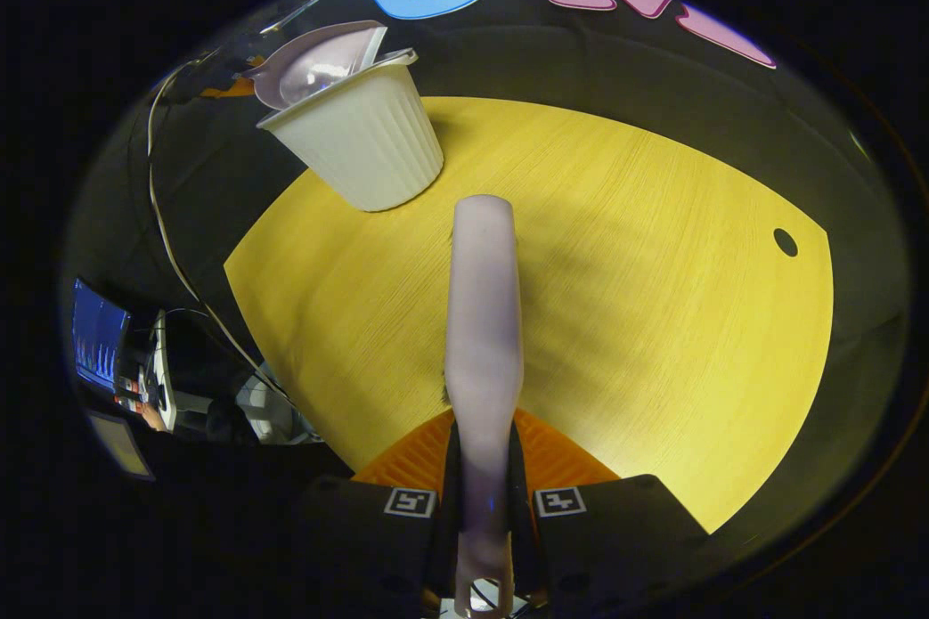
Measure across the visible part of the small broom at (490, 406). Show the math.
Real size ~ 2.6 cm
Endpoints: (452, 406), (515, 406)
Size in pixels = 515 - 452 = 63 px
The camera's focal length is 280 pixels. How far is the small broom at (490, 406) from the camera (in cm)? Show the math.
Distance from the camera = focal length * real size / size in pixels = 280 * 2.6 / 63 = 11.6 cm
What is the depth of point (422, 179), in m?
0.354
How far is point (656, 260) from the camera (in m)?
0.270
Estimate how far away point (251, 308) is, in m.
0.390
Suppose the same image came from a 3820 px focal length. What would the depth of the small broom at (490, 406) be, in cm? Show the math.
Distance from the camera = focal length * real size / size in pixels = 3820 * 2.6 / 63 = 157.7 cm
